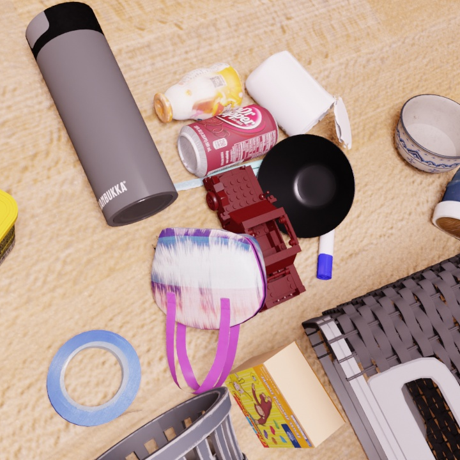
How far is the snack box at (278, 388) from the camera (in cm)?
59.4
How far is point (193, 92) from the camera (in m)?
0.681
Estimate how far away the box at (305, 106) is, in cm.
75.2
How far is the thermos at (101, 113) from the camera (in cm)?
64.9
